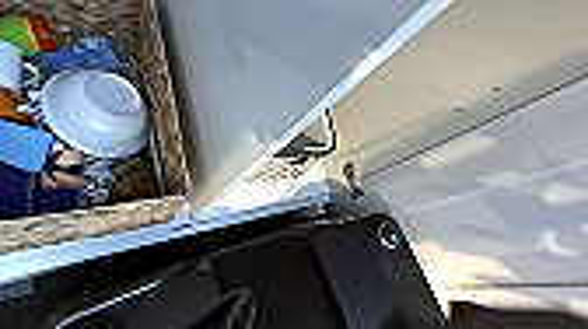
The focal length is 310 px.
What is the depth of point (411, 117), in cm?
64.0
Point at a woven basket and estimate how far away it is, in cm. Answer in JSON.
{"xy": [120, 19], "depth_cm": 63.2}
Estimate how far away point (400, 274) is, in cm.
64.4
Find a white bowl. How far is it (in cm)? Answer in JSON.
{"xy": [89, 99], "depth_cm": 54.0}
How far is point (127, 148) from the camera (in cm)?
59.4
